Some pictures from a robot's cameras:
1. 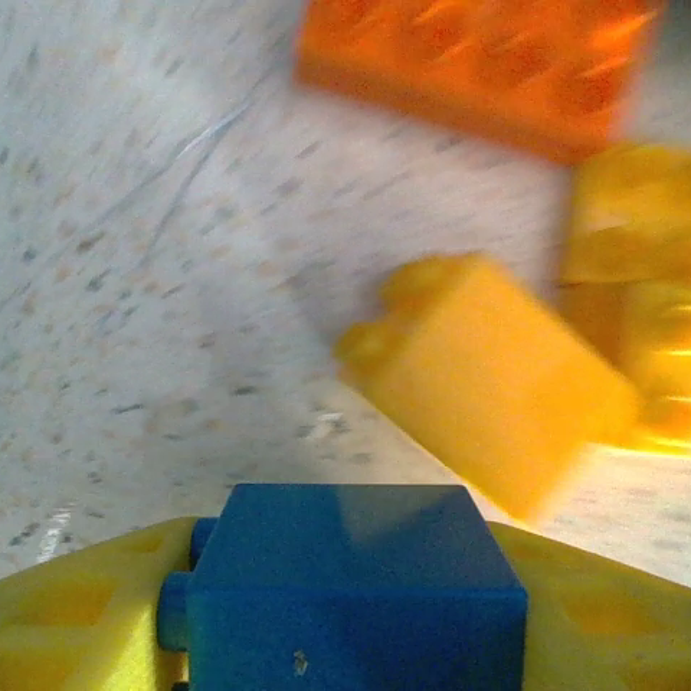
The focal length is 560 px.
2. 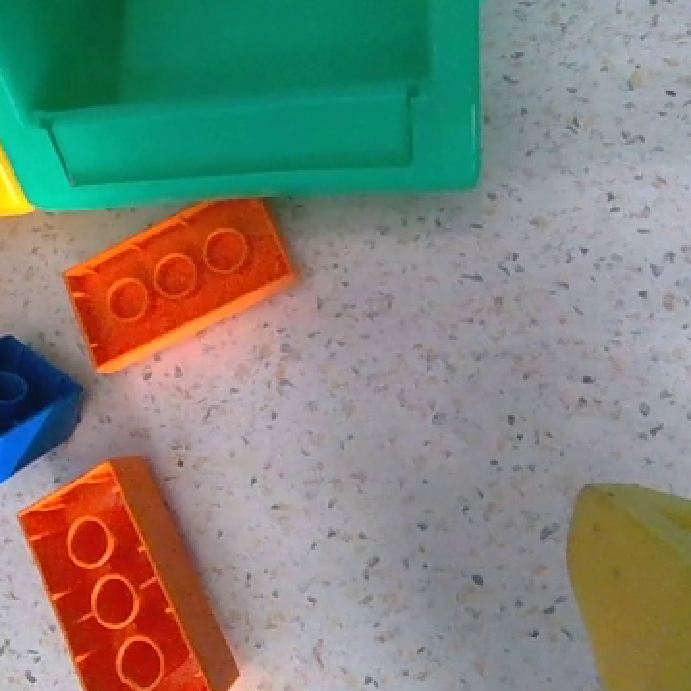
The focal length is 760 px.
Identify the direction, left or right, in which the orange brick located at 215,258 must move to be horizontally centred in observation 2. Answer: Right.
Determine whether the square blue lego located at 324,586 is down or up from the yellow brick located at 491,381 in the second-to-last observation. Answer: Down.
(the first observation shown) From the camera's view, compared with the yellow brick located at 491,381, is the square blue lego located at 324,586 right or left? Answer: Left.
